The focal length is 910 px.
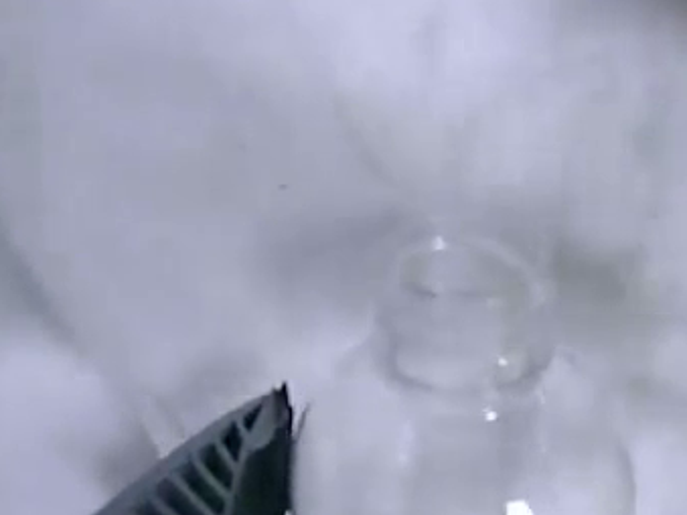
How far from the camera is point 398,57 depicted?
107 millimetres

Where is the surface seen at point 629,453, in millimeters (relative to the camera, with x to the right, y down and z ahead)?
(42, 29, 133)

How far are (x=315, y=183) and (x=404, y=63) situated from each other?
1.9 centimetres

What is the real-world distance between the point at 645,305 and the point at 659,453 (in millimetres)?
26

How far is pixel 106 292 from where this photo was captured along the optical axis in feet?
0.405

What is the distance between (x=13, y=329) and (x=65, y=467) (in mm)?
25

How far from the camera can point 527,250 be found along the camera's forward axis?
0.119 m

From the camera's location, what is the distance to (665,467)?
135 mm

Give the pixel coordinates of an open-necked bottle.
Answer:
(459, 323)

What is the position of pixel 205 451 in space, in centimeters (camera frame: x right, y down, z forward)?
(-1.7, 2.4, 11.1)

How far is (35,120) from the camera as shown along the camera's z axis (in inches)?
4.40

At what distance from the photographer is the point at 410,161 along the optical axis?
113 mm

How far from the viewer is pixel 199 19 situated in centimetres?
10.6

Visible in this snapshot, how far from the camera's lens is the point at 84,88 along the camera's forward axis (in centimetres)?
11.0

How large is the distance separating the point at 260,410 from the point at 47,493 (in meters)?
0.043
